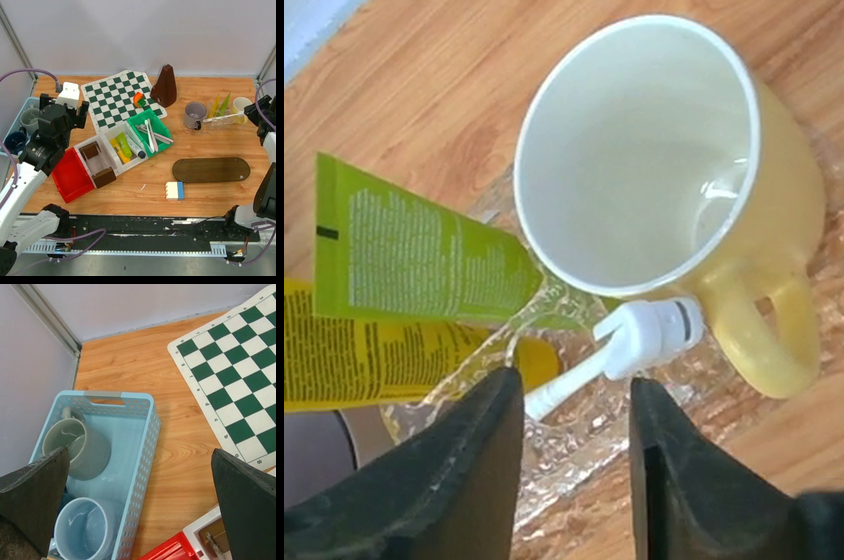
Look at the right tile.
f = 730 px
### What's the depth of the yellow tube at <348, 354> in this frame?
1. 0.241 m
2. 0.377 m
1.

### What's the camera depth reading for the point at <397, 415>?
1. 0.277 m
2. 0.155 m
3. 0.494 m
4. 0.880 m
1.

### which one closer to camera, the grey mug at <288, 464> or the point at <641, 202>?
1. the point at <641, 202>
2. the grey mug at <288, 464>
1.

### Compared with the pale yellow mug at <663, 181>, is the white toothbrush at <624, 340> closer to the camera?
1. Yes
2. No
1.

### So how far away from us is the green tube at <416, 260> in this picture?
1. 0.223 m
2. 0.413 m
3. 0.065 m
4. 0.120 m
1.

